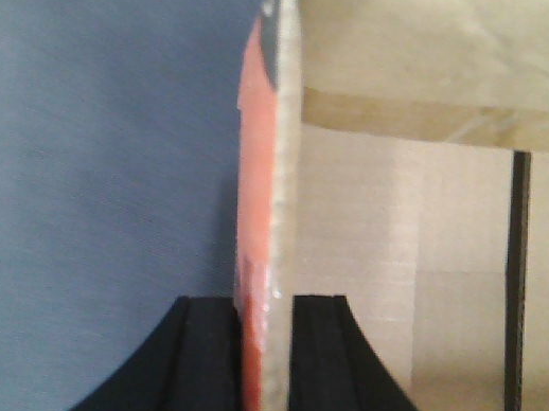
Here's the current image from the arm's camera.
Pixel (65,274) is how far from pixel (91,357) (cm)? Roughly is fine. Number only. 5
If I'm looking through this camera, how far away is pixel (59,393) (cm)? Roughly is fine. Number only. 31
Pixel (65,274) nearer to the lens than pixel (331,66)? no
How far is pixel (412,329) from pixel (331,66) (cm)? Roughly is fine. Number only. 20
Which is farther away in this picture, pixel (438,79) or pixel (91,357)? pixel (91,357)
Along the viewing direction, how far away is pixel (140,149) (cm)? Roughly is fine. Number only. 30
Need depth of pixel (412,329) from the camera. Give it in cm. Roughly is fine. Number only. 29
